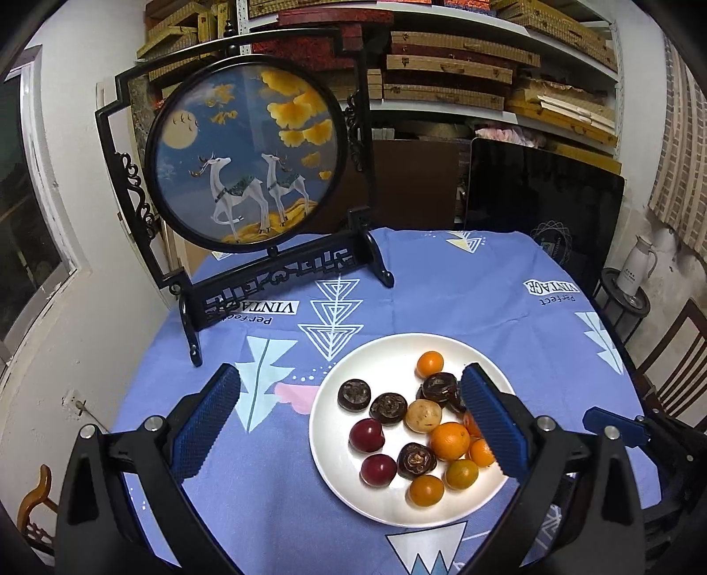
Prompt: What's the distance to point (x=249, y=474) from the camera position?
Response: Approx. 254mm.

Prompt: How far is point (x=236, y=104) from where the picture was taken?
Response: Approx. 277mm.

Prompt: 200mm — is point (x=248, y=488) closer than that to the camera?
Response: No.

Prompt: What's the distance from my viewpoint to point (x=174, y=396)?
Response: Approx. 335mm.

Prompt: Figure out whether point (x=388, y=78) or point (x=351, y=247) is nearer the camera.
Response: Point (x=351, y=247).

